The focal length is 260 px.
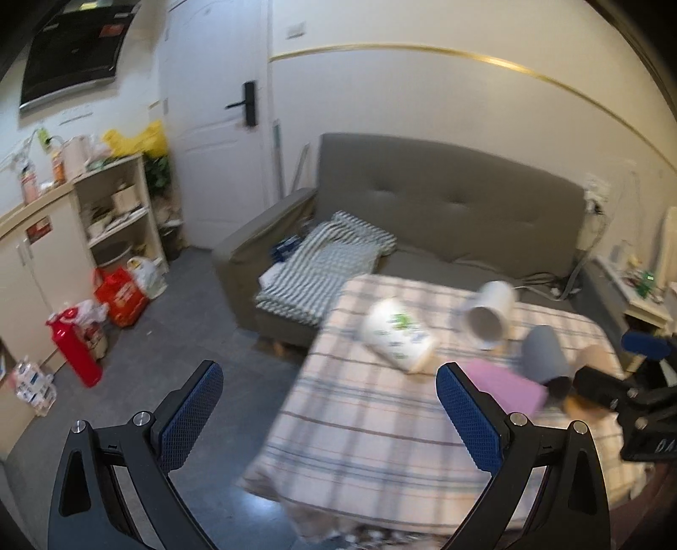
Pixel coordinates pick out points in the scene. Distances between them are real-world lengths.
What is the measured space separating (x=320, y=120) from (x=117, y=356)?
1428 mm

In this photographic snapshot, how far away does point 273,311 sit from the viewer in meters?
0.74

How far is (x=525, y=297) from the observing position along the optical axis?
73.9cm

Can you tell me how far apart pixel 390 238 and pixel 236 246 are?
0.57 metres

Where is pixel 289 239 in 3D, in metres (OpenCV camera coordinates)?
(-0.144, -0.186, 0.933)

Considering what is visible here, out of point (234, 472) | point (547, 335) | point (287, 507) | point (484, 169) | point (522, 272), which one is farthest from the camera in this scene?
point (522, 272)

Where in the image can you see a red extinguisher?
(74,343)

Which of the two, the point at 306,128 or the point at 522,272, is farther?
the point at 306,128

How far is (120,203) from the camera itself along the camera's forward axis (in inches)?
42.82

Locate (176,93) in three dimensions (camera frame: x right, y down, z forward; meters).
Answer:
(-0.972, -1.249, 1.080)

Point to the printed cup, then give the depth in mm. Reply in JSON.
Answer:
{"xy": [398, 334], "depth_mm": 283}

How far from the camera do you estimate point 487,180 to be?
770mm

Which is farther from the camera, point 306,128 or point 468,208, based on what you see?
point 306,128

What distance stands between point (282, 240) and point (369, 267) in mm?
349

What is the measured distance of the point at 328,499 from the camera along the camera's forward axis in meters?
0.18

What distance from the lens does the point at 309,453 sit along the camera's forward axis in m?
0.22

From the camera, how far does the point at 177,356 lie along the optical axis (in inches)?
36.92

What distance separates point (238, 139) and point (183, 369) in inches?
45.52

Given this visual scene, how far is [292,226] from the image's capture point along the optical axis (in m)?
1.00
